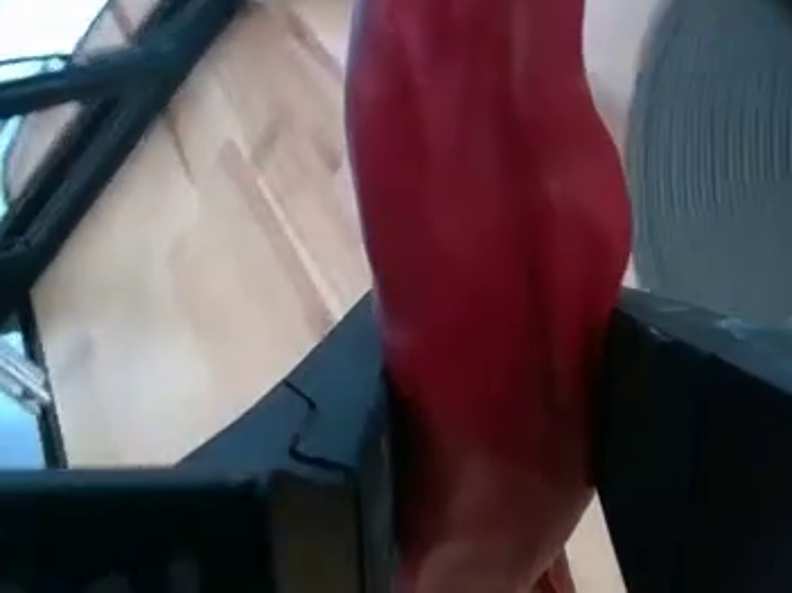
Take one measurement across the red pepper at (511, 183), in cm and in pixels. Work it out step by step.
Physical span ≈ 2.9 cm
Edge pixels: (359, 200), (623, 171)
Span in pixels = √((623 − 359)² + (200 − 171)²) = 266 px
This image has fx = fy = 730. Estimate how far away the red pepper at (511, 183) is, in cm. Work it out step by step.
Distance = focal length × physical span ÷ span in pixels = 730 × 2.9 ÷ 266 = 8.0 cm
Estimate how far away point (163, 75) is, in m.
0.537
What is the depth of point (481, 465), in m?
0.081
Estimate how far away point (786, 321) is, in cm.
25.0
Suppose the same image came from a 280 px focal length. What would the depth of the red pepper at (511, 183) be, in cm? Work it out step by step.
Distance = focal length × physical span ÷ span in pixels = 280 × 2.9 ÷ 266 = 3.1 cm
